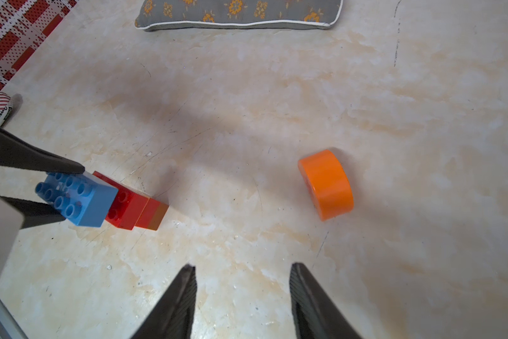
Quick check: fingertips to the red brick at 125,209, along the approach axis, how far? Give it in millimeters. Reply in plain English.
Depth-wise, along the approach, the red brick at 125,209 lies in front of the fingers by 94 millimeters.
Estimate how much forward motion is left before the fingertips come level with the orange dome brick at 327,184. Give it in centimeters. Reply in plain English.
The gripper's remaining advance to be level with the orange dome brick at 327,184 is 10.8 centimeters.
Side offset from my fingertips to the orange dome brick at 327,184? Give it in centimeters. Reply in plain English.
Measured left/right from the fingertips, the orange dome brick at 327,184 sits 8.0 centimeters to the right.
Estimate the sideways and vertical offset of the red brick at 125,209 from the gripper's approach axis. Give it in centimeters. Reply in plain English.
Aligning the claw with the red brick at 125,209 in the gripper frame takes 10.8 centimeters to the left and 3.8 centimeters down.
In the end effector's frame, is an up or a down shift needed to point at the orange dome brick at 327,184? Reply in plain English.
To aim directly at the orange dome brick at 327,184, the end effector must shift, in its own frame, down.
